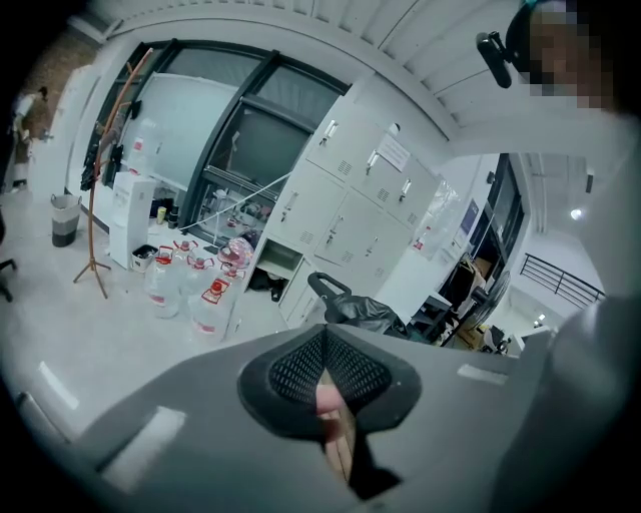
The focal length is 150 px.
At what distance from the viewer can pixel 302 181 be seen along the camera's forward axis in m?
0.727

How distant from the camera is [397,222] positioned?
0.908m

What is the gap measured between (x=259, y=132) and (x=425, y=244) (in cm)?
180.7

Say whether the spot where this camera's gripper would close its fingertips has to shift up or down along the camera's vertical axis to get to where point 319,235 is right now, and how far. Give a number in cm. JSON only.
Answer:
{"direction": "up", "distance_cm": 15.6}

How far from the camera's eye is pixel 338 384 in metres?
0.087

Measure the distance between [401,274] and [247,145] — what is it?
6.050 ft

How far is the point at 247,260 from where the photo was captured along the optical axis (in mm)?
1253

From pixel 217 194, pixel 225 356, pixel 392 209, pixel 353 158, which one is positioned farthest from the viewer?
pixel 217 194

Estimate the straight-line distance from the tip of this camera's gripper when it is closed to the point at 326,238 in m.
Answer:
0.759

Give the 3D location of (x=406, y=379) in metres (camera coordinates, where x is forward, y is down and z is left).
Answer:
(0.046, 0.051, -0.034)

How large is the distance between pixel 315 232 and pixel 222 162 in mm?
1383

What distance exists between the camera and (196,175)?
1.066m

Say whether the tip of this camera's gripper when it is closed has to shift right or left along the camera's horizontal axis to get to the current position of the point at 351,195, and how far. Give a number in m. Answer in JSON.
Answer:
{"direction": "right", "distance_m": 0.147}

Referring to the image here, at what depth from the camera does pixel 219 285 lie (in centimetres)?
82.3

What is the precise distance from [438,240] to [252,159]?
1.863 meters

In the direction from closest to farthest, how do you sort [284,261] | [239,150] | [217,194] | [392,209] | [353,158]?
[353,158] < [392,209] < [284,261] < [239,150] < [217,194]

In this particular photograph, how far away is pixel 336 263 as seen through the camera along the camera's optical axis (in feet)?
3.024

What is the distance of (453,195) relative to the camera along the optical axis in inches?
35.87

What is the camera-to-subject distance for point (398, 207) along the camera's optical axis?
872mm

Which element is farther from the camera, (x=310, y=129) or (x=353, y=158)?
(x=310, y=129)

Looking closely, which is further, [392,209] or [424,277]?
[424,277]

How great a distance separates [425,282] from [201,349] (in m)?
1.799

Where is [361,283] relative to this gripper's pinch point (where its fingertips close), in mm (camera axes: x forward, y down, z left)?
(907, 147, -256)

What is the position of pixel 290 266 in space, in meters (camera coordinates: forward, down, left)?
(1.116, 0.089, 0.240)

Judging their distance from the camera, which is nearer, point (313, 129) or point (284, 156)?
point (313, 129)

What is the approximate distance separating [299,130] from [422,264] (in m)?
1.628

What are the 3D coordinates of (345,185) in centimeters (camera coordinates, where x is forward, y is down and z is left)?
(77.1, -37.0, -12.0)
